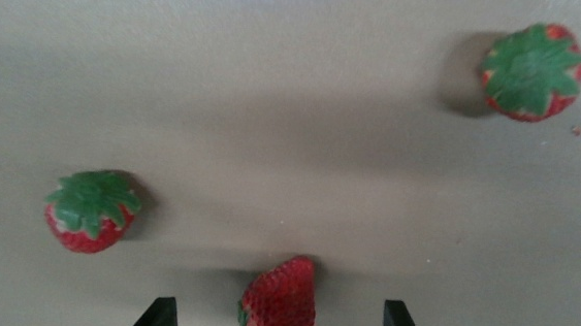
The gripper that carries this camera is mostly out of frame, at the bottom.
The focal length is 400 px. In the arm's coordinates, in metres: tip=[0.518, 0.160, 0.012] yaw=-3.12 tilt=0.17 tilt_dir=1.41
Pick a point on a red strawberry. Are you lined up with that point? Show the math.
Red strawberry: at (533, 69)
Where the gripper would land: (283, 311)
Gap right in the picture ≈ 0.082 m
Gap up in the picture ≈ 0.097 m
Picture right, in the arm's axes = (cos(yaw), sin(yaw)) = (cos(-3.12), sin(-3.12)) = (-1.000, -0.022)
Picture up, in the arm's axes = (-sin(yaw), cos(yaw)) = (0.022, -1.000)
Move = gap right × picture right + gap up × picture up = 0.082 × (-1.000, -0.022) + 0.097 × (0.022, -1.000) = (-0.080, -0.099) m
New position = tip + move = (0.518, 0.160) + (-0.080, -0.099) = (0.438, 0.061) m
Length of the move = √((-0.080)² + (-0.099)²) = 0.127 m
Lined up (within 0.02 m)? 0.127 ≥ 0.02, so no
